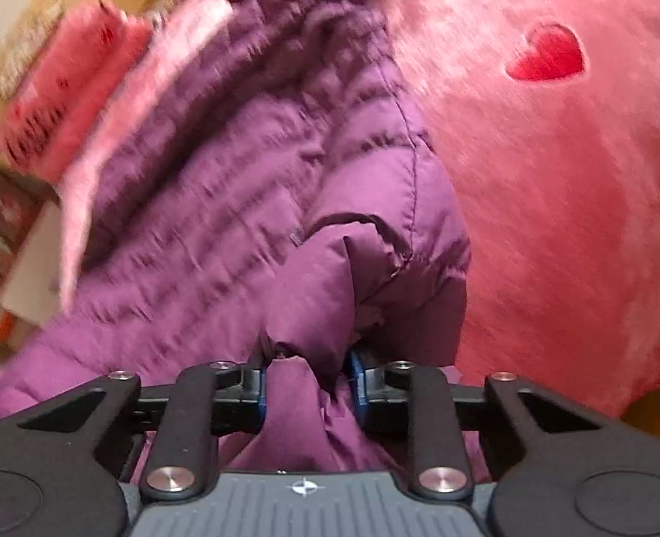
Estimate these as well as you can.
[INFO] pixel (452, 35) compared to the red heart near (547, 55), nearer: The red heart near (547, 55)
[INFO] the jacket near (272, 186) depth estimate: 305 millimeters
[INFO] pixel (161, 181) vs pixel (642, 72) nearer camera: Pixel (642, 72)
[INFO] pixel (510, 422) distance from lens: 73 millimeters
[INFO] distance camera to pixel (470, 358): 194 millimeters
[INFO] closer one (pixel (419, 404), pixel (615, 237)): Pixel (419, 404)
